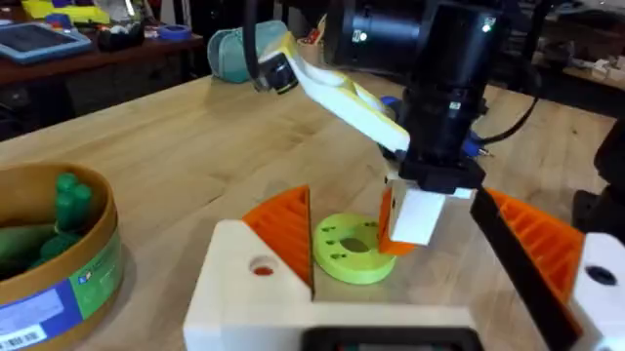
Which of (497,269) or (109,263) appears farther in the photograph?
(497,269)

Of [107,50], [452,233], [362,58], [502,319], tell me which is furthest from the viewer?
[107,50]

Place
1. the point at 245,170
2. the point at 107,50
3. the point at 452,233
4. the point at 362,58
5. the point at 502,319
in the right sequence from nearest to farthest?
the point at 362,58, the point at 502,319, the point at 452,233, the point at 245,170, the point at 107,50

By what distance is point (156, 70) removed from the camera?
9.058 feet

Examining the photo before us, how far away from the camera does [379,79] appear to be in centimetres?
85.3

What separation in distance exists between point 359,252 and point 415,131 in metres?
0.158

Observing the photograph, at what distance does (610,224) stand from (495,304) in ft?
0.590

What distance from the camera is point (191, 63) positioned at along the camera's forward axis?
7.605ft

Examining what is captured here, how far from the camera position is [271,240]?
12.0 cm

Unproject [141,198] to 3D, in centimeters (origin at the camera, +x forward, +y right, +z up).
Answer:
(43.4, -20.6, -2.4)

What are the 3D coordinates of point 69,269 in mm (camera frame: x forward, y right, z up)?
(244, -165, -62)

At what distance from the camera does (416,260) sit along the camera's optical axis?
0.388 metres

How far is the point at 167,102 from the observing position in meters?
0.652

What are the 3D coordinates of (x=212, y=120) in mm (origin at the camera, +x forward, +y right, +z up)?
(613, -168, 101)

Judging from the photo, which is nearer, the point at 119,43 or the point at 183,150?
the point at 183,150

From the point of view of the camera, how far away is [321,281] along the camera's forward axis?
0.354 m

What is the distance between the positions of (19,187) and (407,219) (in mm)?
335

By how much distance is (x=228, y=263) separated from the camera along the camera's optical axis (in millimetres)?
104

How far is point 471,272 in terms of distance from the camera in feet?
1.249

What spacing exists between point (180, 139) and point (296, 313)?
0.512 meters

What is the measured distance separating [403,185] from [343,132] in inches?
13.80

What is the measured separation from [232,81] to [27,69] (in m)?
0.801

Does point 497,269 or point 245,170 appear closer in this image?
point 497,269
